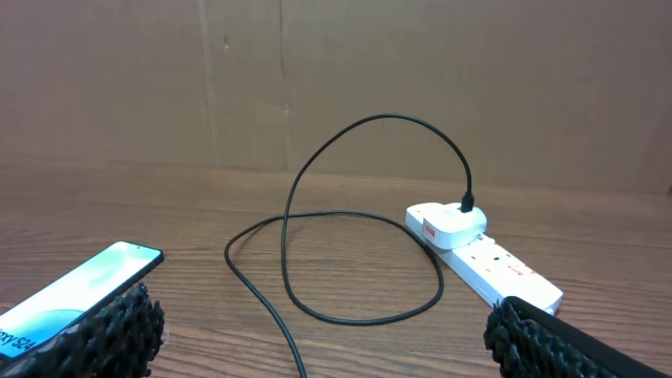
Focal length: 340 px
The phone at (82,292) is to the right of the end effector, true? no
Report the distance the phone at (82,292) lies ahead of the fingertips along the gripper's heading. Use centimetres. Close to 19.7 centimetres.
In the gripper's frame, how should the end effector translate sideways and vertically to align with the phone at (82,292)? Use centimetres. Shift 25.8 centimetres left and 17.0 centimetres down.
